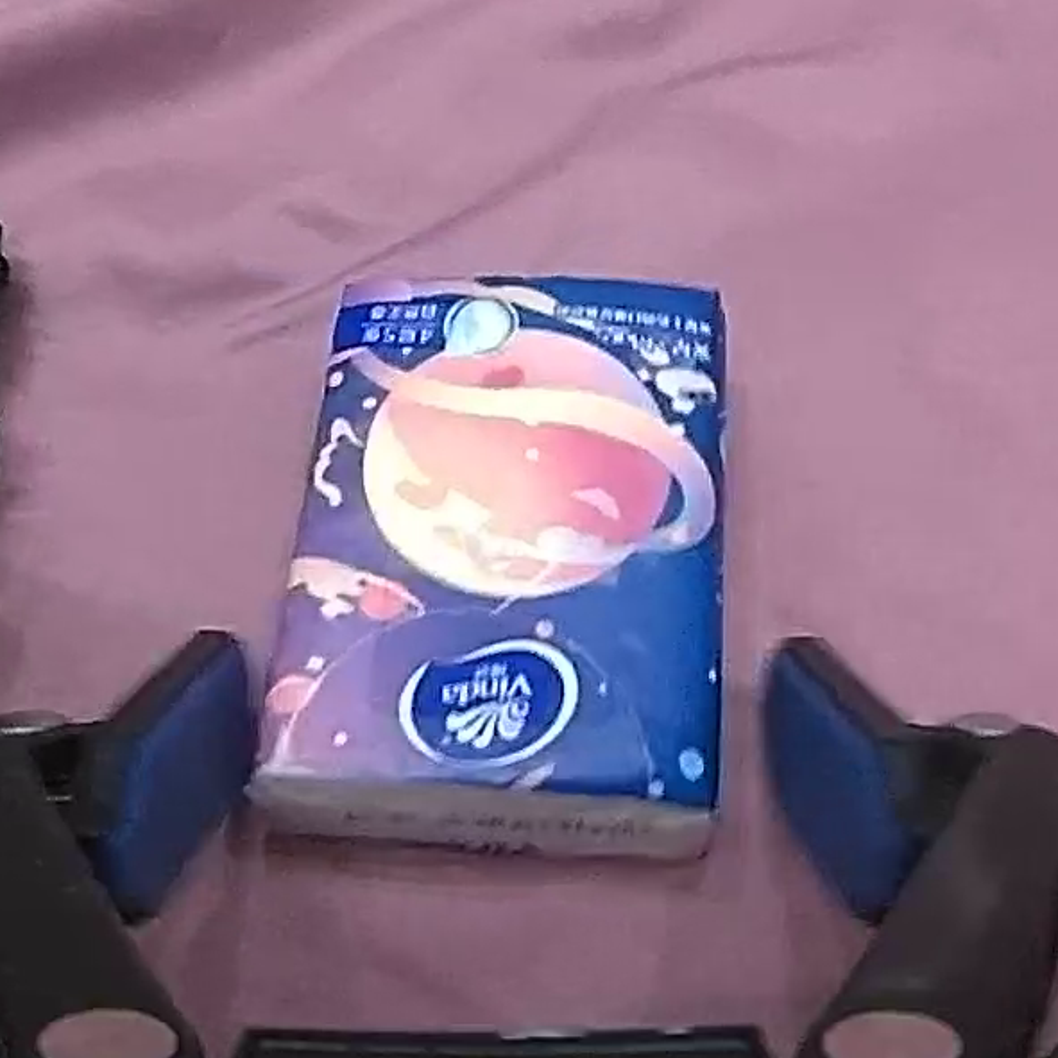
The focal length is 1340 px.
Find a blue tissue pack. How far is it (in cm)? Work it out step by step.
Position in the image: (500, 627)
Edges: (294, 548), (719, 573)
Size in the image = √((719 − 294)² + (573 − 548)²) = 426 px
Physical size ≈ 4.5 cm
Depth = focal length × physical size ÷ size in the image = 1340 × 4.5 ÷ 426 = 14.2 cm
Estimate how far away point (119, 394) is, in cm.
19.9
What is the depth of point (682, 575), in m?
0.136
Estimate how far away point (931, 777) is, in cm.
9.6
